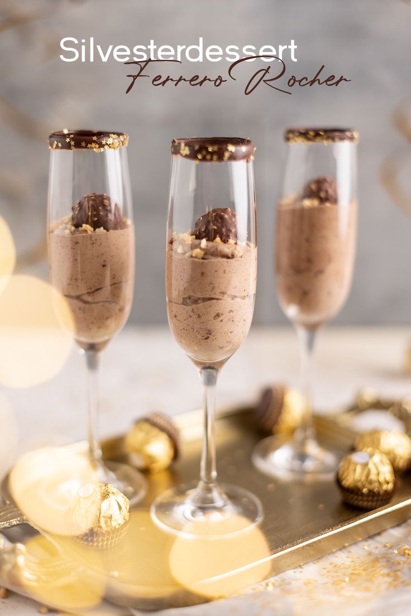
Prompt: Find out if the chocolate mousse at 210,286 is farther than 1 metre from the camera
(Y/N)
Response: N

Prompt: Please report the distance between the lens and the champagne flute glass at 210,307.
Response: 52.9 centimetres

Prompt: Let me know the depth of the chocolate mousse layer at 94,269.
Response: 55.9 centimetres

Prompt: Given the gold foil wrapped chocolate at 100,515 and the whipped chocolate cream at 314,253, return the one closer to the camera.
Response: the gold foil wrapped chocolate

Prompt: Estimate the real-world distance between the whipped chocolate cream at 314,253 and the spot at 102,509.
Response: 20.8 centimetres

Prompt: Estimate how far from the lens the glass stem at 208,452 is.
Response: 58.2 centimetres

